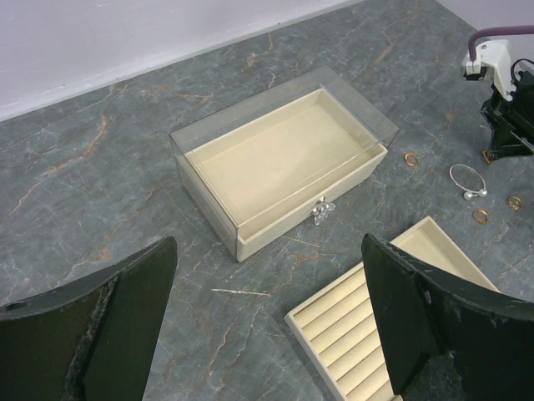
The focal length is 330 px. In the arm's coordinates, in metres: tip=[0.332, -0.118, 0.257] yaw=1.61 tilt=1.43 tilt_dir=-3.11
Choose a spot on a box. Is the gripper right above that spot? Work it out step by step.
Box: pixel (265, 163)
Spot straight below the gripper: (256, 334)
Offset right in the picture ≈ 0.007 m
Offset up in the picture ≈ 0.199 m
Picture right, in the arm's axes = (cos(yaw), sin(yaw)) = (cos(1.61), sin(1.61)) = (-0.039, 0.999)
Picture up, in the arm's axes = (-sin(yaw), cos(yaw)) = (-0.999, -0.039)
Move = offset right · picture right + offset up · picture up = 0.007 · (-0.039, 0.999) + 0.199 · (-0.999, -0.039) = (-0.199, -0.001) m
Goal = tip + move = (0.332, -0.118) + (-0.199, -0.001) = (0.133, -0.119) m
Length of the move = √((-0.199)² + (-0.001)²) = 0.199 m
Lined up (within 0.02 m)? 0.199 ≥ 0.02, so no
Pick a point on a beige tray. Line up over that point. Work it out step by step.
Beige tray: pixel (335, 327)
Spot straight below the gripper: (256, 334)
Offset right in the picture ≈ 0.086 m
Offset up in the picture ≈ 0.006 m
Picture right, in the arm's axes = (cos(yaw), sin(yaw)) = (cos(1.61), sin(1.61)) = (-0.039, 0.999)
Picture up, in the arm's axes = (-sin(yaw), cos(yaw)) = (-0.999, -0.039)
Move = offset right · picture right + offset up · picture up = 0.086 · (-0.039, 0.999) + 0.006 · (-0.999, -0.039) = (-0.009, 0.086) m
Goal = tip + move = (0.332, -0.118) + (-0.009, 0.086) = (0.323, -0.032) m
Length of the move = √((-0.009)² + 0.086²) = 0.086 m
Lined up before the move (within 0.02 m)? 0.086 ≥ 0.02, so no
